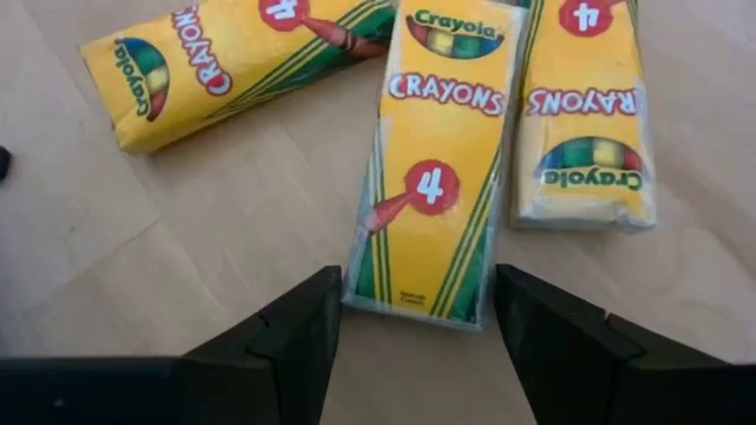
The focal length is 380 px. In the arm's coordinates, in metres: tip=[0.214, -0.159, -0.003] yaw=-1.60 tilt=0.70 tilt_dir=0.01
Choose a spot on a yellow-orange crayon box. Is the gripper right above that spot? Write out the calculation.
Yellow-orange crayon box: pixel (431, 194)
Going straight down, the gripper lands at: (417, 279)
Gap right in the picture ≈ 0.003 m
Gap up in the picture ≈ 0.018 m
Picture right, in the arm's axes = (cos(yaw), sin(yaw)) = (cos(-1.60), sin(-1.60)) = (-0.029, -1.000)
Picture up, in the arm's axes = (-sin(yaw), cos(yaw)) = (1.000, -0.029)
Move = gap right · picture right + gap up · picture up = 0.003 · (-0.029, -1.000) + 0.018 · (1.000, -0.029) = (0.018, -0.004) m
Goal = tip + move = (0.214, -0.159) + (0.018, -0.004) = (0.232, -0.163) m
Distance to move = √(0.018² + (-0.004)²) = 0.018 m
Lined up (within 0.02 m)? 0.018 < 0.02, so yes
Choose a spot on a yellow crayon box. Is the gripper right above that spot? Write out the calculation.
Yellow crayon box: pixel (584, 159)
Going straight down, the gripper lands at: (417, 279)
Gap right in the picture ≈ 0.042 m
Gap up in the picture ≈ 0.026 m
Picture right, in the arm's axes = (cos(yaw), sin(yaw)) = (cos(-1.60), sin(-1.60)) = (-0.029, -1.000)
Picture up, in the arm's axes = (-sin(yaw), cos(yaw)) = (1.000, -0.029)
Move = gap right · picture right + gap up · picture up = 0.042 · (-0.029, -1.000) + 0.026 · (1.000, -0.029) = (0.025, -0.043) m
Goal = tip + move = (0.214, -0.159) + (0.025, -0.043) = (0.239, -0.202) m
Distance to move = √(0.025² + (-0.043)²) = 0.050 m
Lined up (within 0.02 m)? 0.050 ≥ 0.02, so no
